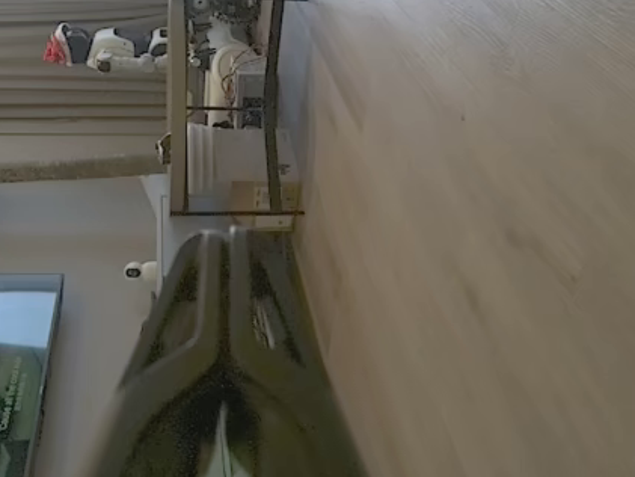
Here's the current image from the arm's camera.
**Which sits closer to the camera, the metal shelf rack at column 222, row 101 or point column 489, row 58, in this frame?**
point column 489, row 58

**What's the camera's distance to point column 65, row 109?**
3.90 metres

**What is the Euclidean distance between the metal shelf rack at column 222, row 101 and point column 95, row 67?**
0.82 metres

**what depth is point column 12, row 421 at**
2.36 metres

